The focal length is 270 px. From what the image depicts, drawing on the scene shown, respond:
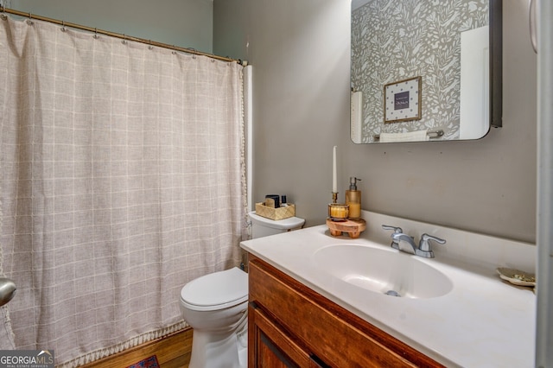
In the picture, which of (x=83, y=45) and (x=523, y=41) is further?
(x=83, y=45)

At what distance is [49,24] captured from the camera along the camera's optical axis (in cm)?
140

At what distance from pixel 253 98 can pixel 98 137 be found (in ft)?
3.44

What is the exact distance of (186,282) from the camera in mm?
1843

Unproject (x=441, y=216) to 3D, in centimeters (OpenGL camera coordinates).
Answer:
(60, -12, -96)

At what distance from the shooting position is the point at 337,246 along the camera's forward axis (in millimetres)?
1046

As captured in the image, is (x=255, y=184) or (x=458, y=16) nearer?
(x=458, y=16)

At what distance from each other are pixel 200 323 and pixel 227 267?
0.71 metres

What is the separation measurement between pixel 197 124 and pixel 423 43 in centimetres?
140

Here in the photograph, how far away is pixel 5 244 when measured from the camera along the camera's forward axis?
4.40ft

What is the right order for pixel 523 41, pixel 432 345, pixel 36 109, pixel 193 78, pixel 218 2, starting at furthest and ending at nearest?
pixel 218 2 > pixel 193 78 > pixel 36 109 > pixel 523 41 > pixel 432 345

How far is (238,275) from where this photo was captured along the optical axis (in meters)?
1.63

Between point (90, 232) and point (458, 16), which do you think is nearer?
point (458, 16)

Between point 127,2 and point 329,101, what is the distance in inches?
76.9

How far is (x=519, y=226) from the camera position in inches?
31.0

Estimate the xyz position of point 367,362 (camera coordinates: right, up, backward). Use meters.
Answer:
(0.20, -0.39, -0.58)

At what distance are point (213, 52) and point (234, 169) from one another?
136 cm

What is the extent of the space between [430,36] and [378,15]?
280 mm

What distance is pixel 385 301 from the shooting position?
63cm

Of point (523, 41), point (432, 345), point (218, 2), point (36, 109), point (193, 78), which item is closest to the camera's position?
point (432, 345)

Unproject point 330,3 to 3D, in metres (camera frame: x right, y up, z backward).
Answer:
(0.27, 0.91, -1.34)

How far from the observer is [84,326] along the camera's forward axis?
154 centimetres

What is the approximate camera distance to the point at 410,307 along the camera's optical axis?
0.60 meters
